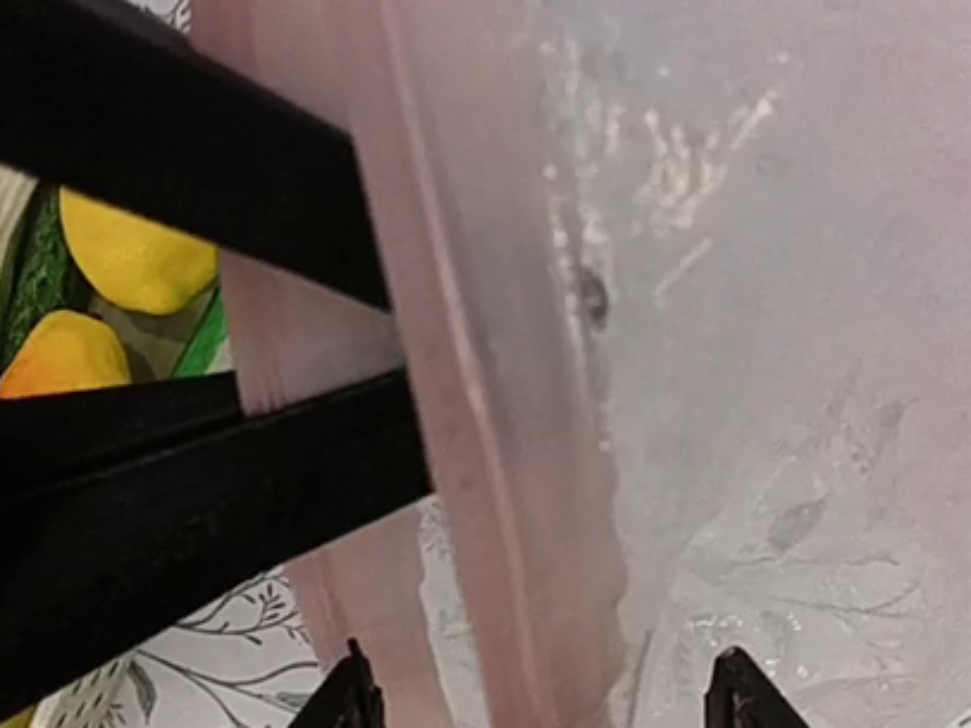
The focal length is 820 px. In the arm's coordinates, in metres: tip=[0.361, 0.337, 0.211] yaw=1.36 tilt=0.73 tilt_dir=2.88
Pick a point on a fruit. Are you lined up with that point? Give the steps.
Fruit: pixel (149, 266)
Going straight down, the gripper lands at: (517, 574)
Gap right in the picture ≈ -0.124 m
Gap up in the picture ≈ 0.101 m
Picture right, in the arm's axes = (cos(yaw), sin(yaw)) = (cos(1.36), sin(1.36)) = (0.209, 0.978)
Picture up, in the arm's axes = (-sin(yaw), cos(yaw)) = (-0.978, 0.209)
Move = gap right * picture right + gap up * picture up = -0.124 * (0.209, 0.978) + 0.101 * (-0.978, 0.209) = (-0.125, -0.100) m
New position = tip + move = (0.361, 0.337) + (-0.125, -0.100) = (0.236, 0.237) m
Distance to move = sqrt((-0.125)^2 + (-0.100)^2) = 0.160 m
Lined up (within 0.02 m)? 0.160 >= 0.02, so no
